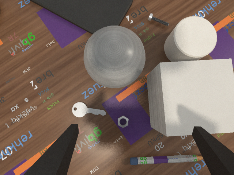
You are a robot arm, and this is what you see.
Checking: how far is the cylinder at (190, 40) from my camera right now? Use cm. -> ~17.6 cm
Next, the distance between the bolt at (157, 20) and the pencil at (165, 159). Use cm. -> ~17.4 cm
Order the ball at (114, 56) and the pencil at (165, 159) by distance to the camera: which is closest? -> The ball
Along the viewing direction, how far away is the cube at (192, 96)? Use cm. -> ~14.2 cm
Quick one: depth of the key at (85, 110)? Use cm. -> ~20.1 cm
How far from the camera would you say the spot at pixel (46, 99) is? Use cm. -> ~20.5 cm
From the camera's point of view, is the nut at (123, 125) more than 30 cm away? (yes/no) -> No
Given 40 cm, is the spot at pixel (91, 90) nearer the camera than that? (yes/no) -> Yes
